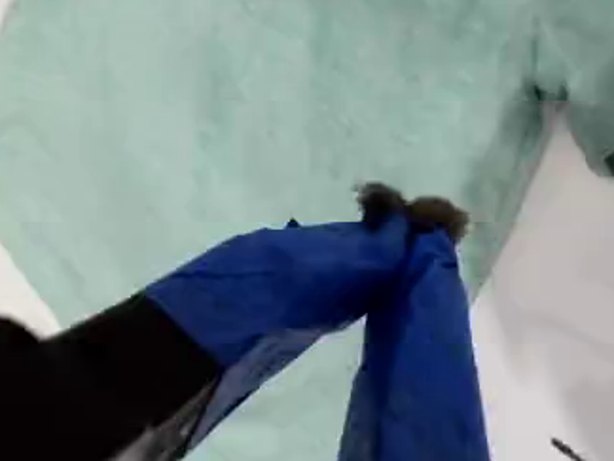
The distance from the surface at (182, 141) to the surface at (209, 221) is 0.03 m.
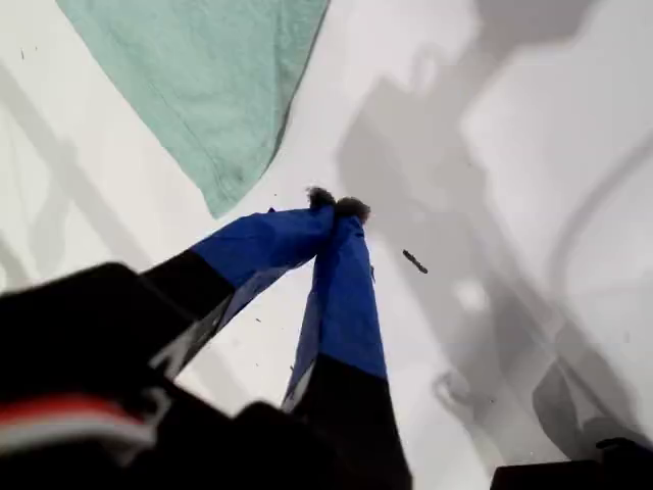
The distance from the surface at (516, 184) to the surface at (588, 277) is 0.05 m.
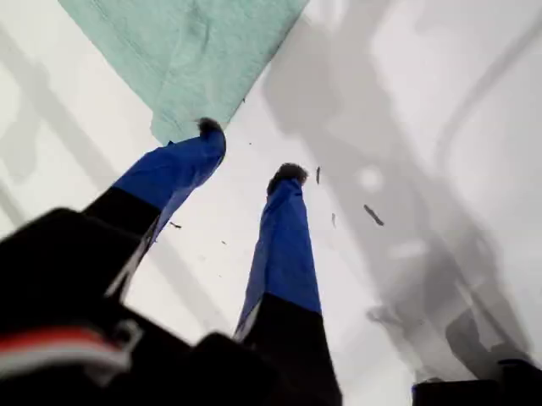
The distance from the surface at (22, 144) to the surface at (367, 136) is 0.31 m.
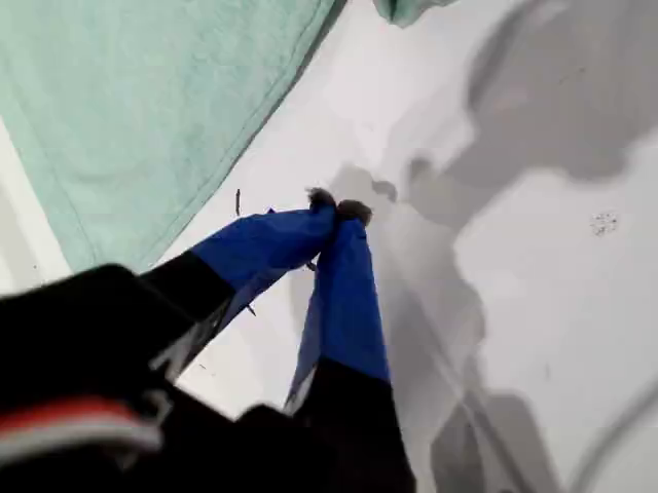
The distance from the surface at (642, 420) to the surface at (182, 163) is 0.20 m.
